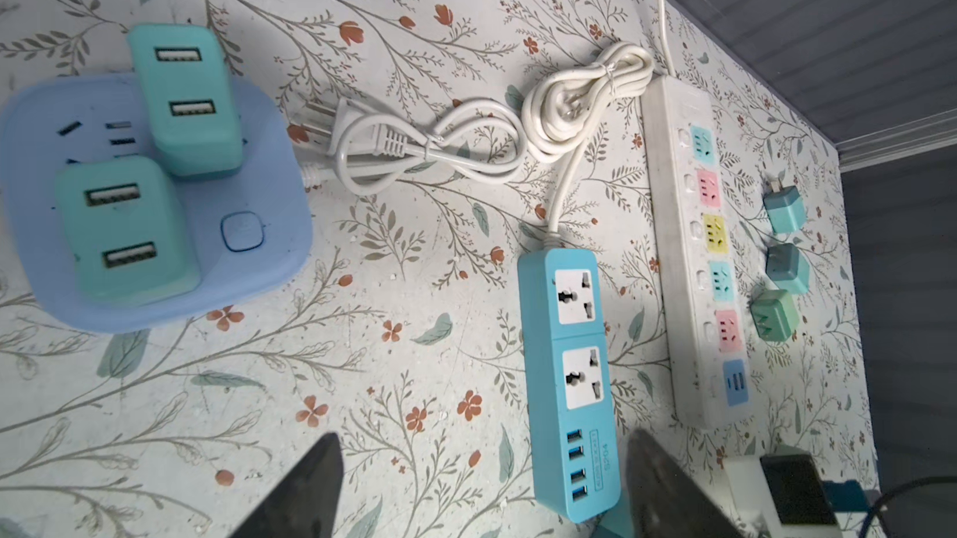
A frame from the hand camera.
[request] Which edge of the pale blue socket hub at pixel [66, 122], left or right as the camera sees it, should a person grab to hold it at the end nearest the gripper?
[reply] Right
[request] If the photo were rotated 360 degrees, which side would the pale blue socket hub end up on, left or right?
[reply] Left
